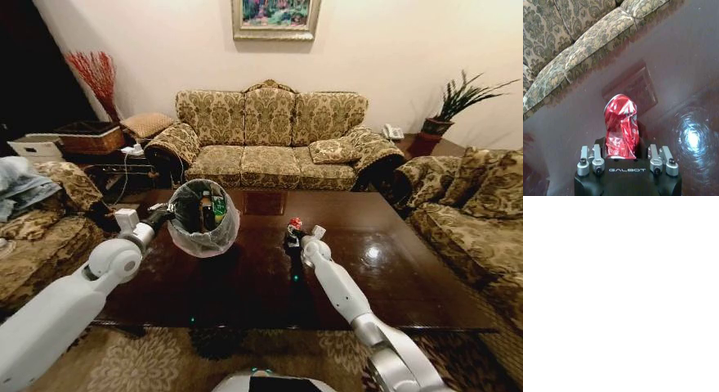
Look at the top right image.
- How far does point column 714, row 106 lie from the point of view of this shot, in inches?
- Estimated at 8.4 inches.
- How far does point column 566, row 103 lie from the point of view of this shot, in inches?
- Estimated at 19.7 inches.
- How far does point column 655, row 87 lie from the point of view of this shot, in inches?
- Estimated at 12.4 inches.
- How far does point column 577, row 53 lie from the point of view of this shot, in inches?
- Estimated at 38.3 inches.
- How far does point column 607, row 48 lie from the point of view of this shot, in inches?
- Estimated at 35.3 inches.
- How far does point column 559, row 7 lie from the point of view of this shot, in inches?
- Estimated at 51.1 inches.
